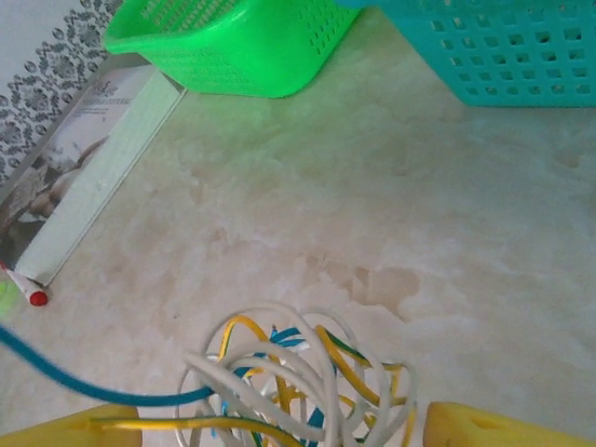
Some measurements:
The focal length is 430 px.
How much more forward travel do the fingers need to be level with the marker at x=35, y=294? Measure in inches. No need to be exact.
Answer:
12in
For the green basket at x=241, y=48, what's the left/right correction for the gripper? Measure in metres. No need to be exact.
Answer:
Left by 0.03m
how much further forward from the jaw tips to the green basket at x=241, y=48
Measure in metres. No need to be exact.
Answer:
0.27m
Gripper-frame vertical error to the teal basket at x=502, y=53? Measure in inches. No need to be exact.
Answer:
Up by 3in
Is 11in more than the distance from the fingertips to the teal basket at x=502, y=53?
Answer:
Yes
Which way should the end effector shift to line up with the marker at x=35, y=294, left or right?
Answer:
Left
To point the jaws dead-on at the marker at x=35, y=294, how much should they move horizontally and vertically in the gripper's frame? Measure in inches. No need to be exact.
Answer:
Left by 10in, down by 5in
